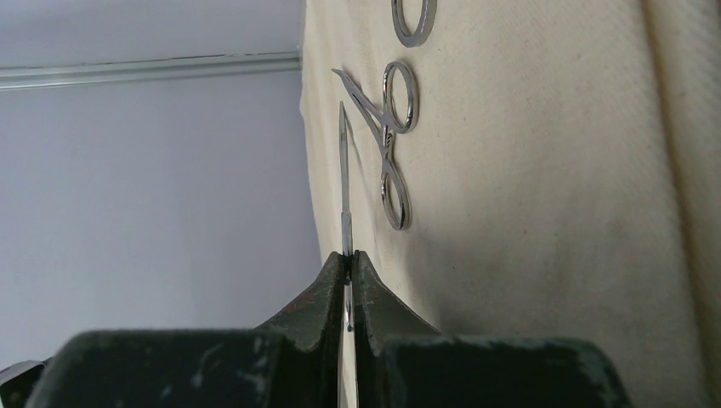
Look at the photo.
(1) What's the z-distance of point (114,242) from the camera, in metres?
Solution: The camera is 0.702 metres from point (114,242).
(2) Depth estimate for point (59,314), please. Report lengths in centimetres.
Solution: It's about 69.8 centimetres away.
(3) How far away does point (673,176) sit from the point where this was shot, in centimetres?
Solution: 4.1 centimetres.
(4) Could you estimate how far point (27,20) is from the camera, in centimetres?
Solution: Somewhere near 46.0 centimetres.
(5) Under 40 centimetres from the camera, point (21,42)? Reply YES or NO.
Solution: NO.
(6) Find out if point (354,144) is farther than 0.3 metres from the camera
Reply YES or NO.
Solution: NO.
